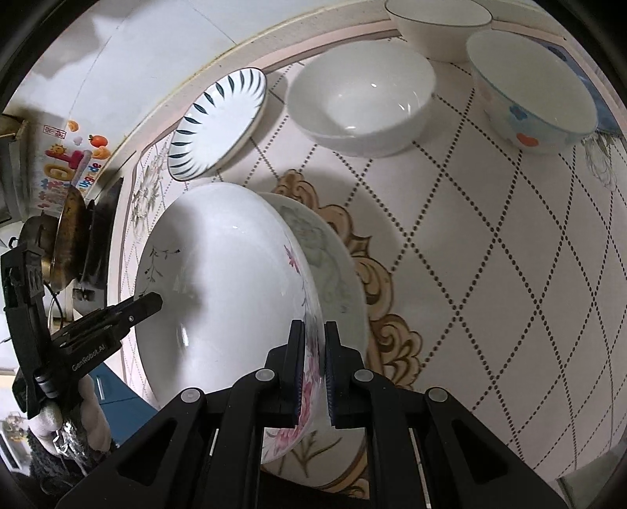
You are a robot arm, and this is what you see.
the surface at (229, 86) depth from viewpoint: 0.258 m.
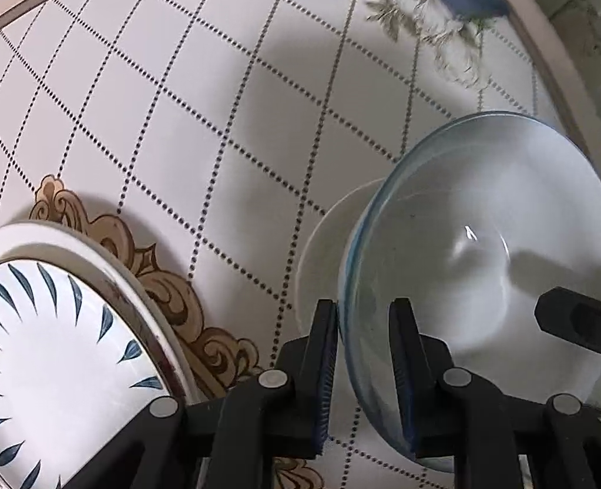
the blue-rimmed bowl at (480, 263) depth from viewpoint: 0.136 m.
